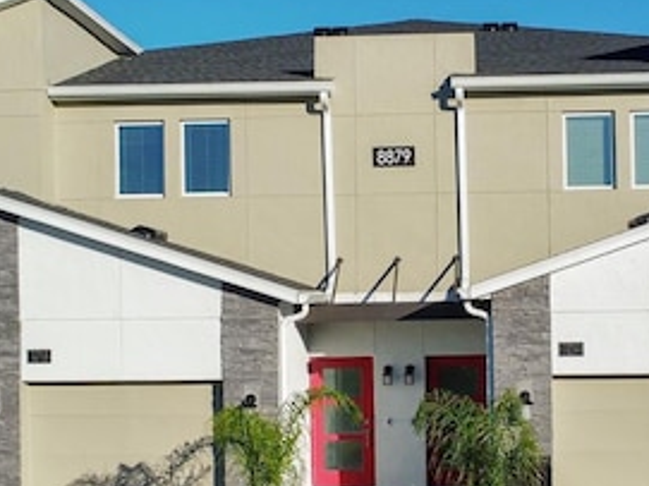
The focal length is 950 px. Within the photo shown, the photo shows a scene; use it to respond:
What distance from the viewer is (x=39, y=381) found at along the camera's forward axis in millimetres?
13037

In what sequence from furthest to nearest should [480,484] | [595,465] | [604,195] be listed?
[604,195] → [595,465] → [480,484]

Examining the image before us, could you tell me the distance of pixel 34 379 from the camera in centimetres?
1303

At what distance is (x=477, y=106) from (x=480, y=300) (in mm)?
3850

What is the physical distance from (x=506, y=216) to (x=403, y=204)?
163 cm

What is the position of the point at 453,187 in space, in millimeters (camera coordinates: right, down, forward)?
(2044, -859, 15007)

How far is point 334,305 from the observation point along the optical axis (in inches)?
583

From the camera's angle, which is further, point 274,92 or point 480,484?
point 274,92

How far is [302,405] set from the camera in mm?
10963

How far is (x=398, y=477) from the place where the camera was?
1534cm

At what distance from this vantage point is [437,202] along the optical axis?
1504 centimetres

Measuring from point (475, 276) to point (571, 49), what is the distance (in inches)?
181

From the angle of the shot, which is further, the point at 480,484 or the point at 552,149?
the point at 552,149

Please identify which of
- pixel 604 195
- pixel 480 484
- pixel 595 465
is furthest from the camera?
pixel 604 195

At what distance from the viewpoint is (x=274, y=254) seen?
15.2m

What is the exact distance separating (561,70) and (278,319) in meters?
6.19

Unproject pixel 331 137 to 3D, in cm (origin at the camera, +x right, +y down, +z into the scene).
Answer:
(13, -164, 1524)

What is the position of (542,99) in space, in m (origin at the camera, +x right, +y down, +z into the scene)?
(3.41, -2.23, 14.90)

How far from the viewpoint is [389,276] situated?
15.0 m

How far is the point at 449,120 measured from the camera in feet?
49.5

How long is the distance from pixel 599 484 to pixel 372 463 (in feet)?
14.0

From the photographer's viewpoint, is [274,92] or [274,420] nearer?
[274,420]

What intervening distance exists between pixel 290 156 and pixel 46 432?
5549 mm
